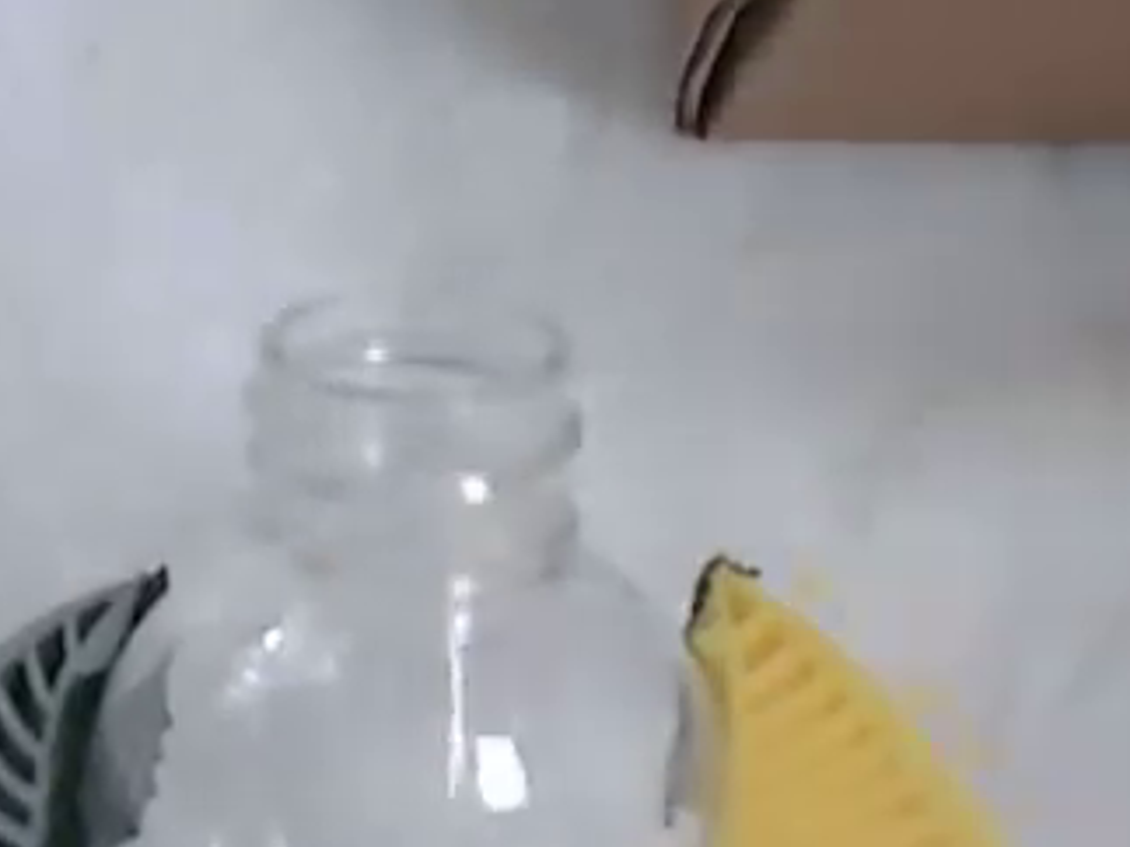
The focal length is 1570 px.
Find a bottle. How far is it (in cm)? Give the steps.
Pixel: (400, 778)
Endpoints: (96, 756), (705, 769)
Size in the image = sqrt((705 - 96)^2 + (769 - 756)^2) = 609 px
True size: about 4.0 cm
Depth = focal length * true size / size in the image = 1570 * 4.0 / 609 = 10.3 cm
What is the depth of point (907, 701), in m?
0.156
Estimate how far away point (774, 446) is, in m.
0.160
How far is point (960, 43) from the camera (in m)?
0.132
